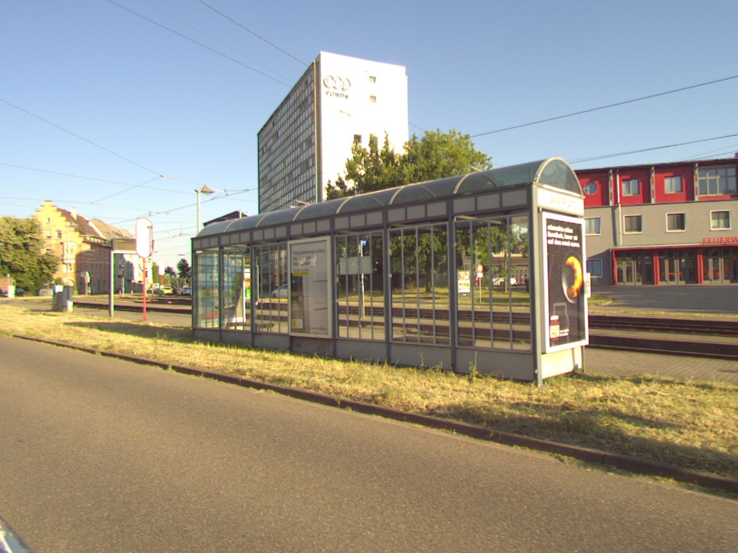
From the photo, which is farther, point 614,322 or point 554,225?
point 614,322

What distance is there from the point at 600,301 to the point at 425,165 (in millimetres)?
20046

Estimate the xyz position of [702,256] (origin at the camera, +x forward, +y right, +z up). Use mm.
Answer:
(49463, 32887, 1899)

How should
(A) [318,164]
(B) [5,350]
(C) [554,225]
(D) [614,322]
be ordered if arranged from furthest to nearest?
(A) [318,164] → (D) [614,322] → (B) [5,350] → (C) [554,225]

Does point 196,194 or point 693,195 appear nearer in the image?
point 196,194

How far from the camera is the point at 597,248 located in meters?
52.6

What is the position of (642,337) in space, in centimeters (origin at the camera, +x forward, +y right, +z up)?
(1245, 669, -144)

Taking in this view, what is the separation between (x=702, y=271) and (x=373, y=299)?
51.8m

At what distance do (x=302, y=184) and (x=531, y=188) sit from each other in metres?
74.0

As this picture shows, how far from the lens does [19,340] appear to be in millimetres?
13847

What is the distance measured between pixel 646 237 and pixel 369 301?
50.7 meters

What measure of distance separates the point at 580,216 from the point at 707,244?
50452 mm

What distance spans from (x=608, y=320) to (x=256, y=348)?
14646 mm

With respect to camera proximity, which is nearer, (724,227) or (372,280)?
(372,280)

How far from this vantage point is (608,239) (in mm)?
52287

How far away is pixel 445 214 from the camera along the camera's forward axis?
793 centimetres

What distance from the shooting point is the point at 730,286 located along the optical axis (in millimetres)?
41810

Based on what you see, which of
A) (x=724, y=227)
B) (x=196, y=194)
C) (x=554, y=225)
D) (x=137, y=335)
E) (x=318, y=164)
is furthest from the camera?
(x=318, y=164)

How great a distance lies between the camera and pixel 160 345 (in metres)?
11.5

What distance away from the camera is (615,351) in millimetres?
9768

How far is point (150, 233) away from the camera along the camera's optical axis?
20053 millimetres

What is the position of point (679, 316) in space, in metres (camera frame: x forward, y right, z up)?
(19.55, 12.03, -1.51)

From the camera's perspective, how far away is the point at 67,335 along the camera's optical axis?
48.8 ft
